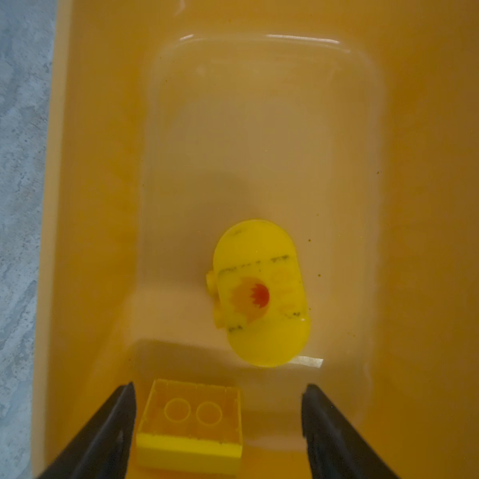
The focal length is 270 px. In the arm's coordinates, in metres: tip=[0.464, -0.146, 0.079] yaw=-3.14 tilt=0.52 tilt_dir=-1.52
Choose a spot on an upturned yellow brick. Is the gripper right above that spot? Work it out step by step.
Upturned yellow brick: pixel (191, 423)
Spot straight below the gripper: (218, 346)
Offset right in the picture ≈ -0.012 m
Offset up in the picture ≈ -0.026 m
Picture right, in the arm's axes = (cos(yaw), sin(yaw)) = (cos(-3.14), sin(-3.14)) = (-1.000, -0.002)
Picture up, in the arm's axes = (-sin(yaw), cos(yaw)) = (0.002, -1.000)
Move = offset right × picture right + offset up × picture up = -0.012 × (-1.000, -0.002) + (-0.026) × (0.002, -1.000) = (0.012, 0.026) m
Goal = tip + move = (0.464, -0.146) + (0.012, 0.026) = (0.476, -0.120) m
Length of the move = √(0.012² + 0.026²) = 0.029 m
Lined up (within 0.02 m)? 0.029 ≥ 0.02, so no
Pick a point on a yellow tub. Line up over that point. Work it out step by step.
Yellow tub: pixel (422, 208)
Spot straight below the gripper: (218, 346)
Offset right in the picture ≈ 0.096 m
Offset up in the picture ≈ 0.068 m
Picture right, in the arm's axes = (cos(yaw), sin(yaw)) = (cos(-3.14), sin(-3.14)) = (-1.000, -0.002)
Picture up, in the arm's axes = (-sin(yaw), cos(yaw)) = (0.002, -1.000)
Move = offset right × picture right + offset up × picture up = 0.096 × (-1.000, -0.002) + 0.068 × (0.002, -1.000) = (-0.096, -0.068) m
Goal = tip + move = (0.464, -0.146) + (-0.096, -0.068) = (0.368, -0.214) m
Length of the move = √((-0.096)² + (-0.068)²) = 0.118 m
Lined up before moving (within 0.02 m)? 0.118 ≥ 0.02, so no
